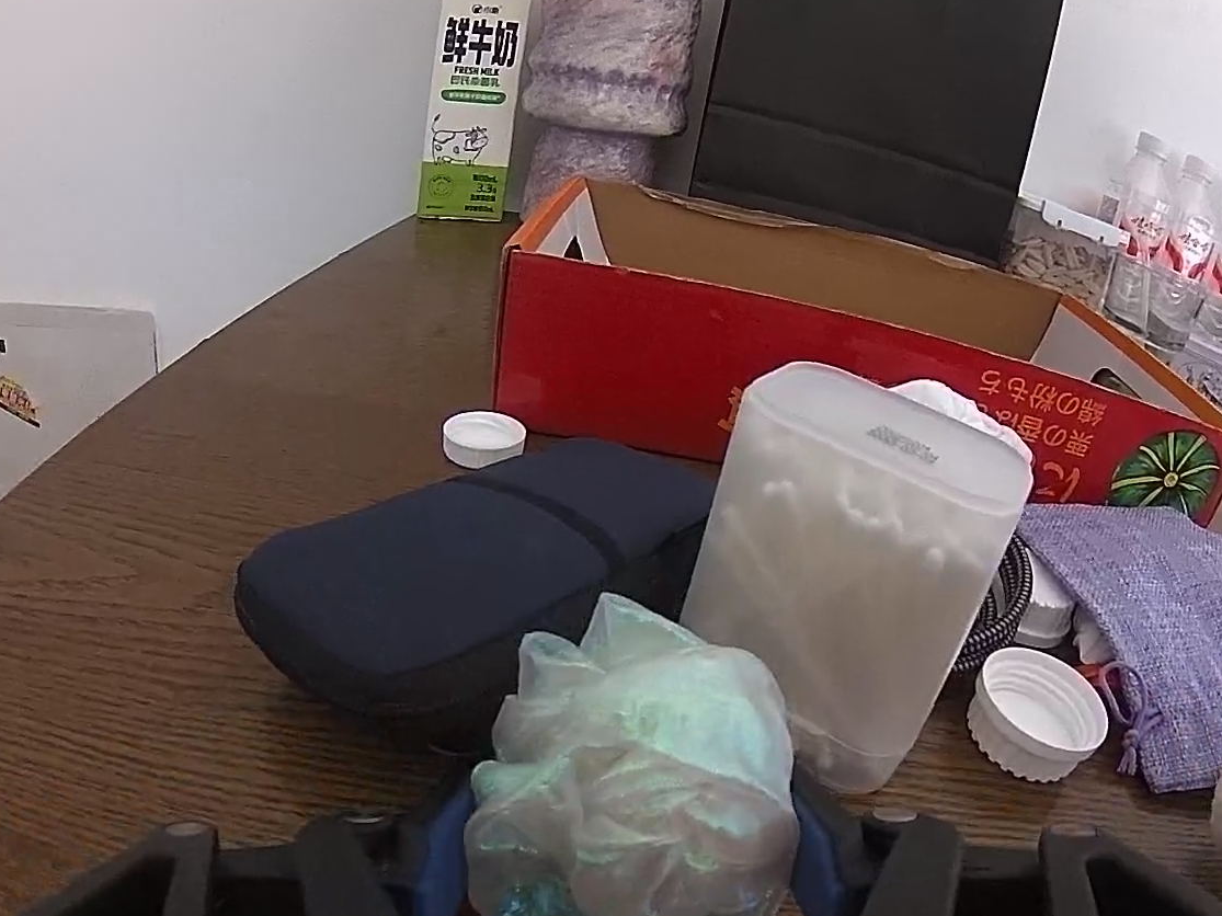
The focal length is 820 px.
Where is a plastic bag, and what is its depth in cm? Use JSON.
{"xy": [636, 822], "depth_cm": 11.3}
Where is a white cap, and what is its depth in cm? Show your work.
Location: (477, 436)
Endpoints: (443, 439), (525, 439)
Size in pixels = 525 - 443 = 82 px
True size ≈ 2.9 cm
Depth = focal length · true size / size in pixels = 820 · 2.9 / 82 = 29.0 cm
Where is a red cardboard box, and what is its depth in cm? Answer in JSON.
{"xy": [641, 308], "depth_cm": 27.8}
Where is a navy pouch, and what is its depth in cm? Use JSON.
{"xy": [398, 609], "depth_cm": 16.1}
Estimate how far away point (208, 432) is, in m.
0.283
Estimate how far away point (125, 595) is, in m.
0.201
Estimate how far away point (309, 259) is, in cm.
74.7
